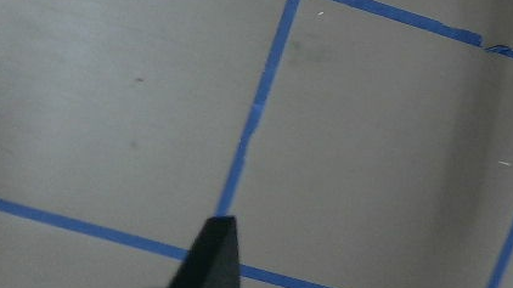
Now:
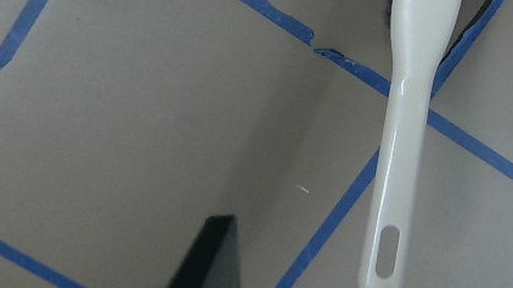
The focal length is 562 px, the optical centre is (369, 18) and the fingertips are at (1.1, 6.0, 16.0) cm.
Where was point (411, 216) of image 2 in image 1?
out of view
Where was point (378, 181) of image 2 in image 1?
out of view
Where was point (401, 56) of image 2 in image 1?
out of view
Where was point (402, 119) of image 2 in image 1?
out of view
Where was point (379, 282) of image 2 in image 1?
out of view
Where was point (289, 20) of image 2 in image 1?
[461, 32]
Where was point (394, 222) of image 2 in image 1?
out of view
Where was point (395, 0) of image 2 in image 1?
out of view
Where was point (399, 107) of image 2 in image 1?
out of view
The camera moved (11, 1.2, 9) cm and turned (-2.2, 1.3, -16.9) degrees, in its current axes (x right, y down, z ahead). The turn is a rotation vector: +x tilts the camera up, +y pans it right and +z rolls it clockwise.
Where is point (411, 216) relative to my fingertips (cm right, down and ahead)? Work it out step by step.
In image 1: out of view, so can't triangulate
Depth ≈ 30.3 cm
Right of the camera = (x − centre x) × depth ÷ focal length = (411 − 369) × 30.3 ÷ 562 = 2.3 cm
Down from the camera = (y − centre y) × depth ÷ focal length = (216 − 18) × 30.3 ÷ 562 = 10.7 cm
From the fingertips = (right, down, depth) − fingertips = (2.3, 10.7, 30.3) − (1.1, 6.0, 16.0) = (1.2, 4.7, 14.3) cm
Would the fingertips close on that exact spot? no
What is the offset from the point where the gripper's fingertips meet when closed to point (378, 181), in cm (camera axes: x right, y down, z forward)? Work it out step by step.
In image 1: out of view, so can't triangulate
Depth ≈ 30.3 cm
Right of the camera = (x − centre x) × depth ÷ focal length = (378 − 369) × 30.3 ÷ 562 = 0.5 cm
Down from the camera = (y − centre y) × depth ÷ focal length = (181 − 18) × 30.3 ÷ 562 = 8.8 cm
From the fingertips = (right, down, depth) − fingertips = (0.5, 8.8, 30.3) − (1.1, 6.0, 16.0) = (-0.6, 2.8, 14.3) cm
Would the fingertips close on that exact spot? no
